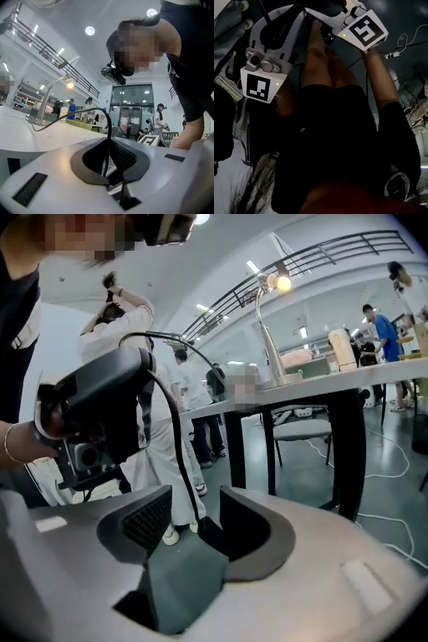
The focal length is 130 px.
Query: what depth is the chair at x=302, y=430 at
[centimeters] Format: JSON
Result: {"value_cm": 75.0}
Query: If you measured from the camera, would the surface at x=267, y=378 or the surface at x=212, y=513 be closer? Format: JSON
Result: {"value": "surface at x=212, y=513"}
Query: is the camera less than 60 centimeters away from the surface at x=277, y=371
Format: JSON
Result: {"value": true}
Query: What's the range from the camera to the surface at x=218, y=467? [centimeters] Format: JSON
Result: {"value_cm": 149.2}
Query: How far back from the lens is the surface at x=301, y=425? [centimeters] Format: JSON
Result: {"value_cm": 85.6}
Query: Is it more than 130 centimeters from the camera to the surface at x=192, y=527? Format: JSON
Result: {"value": false}
Query: Please determine how far apart the surface at x=218, y=467 and the surface at x=277, y=371 are. [centimeters] Format: JSON
Result: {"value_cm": 128.9}
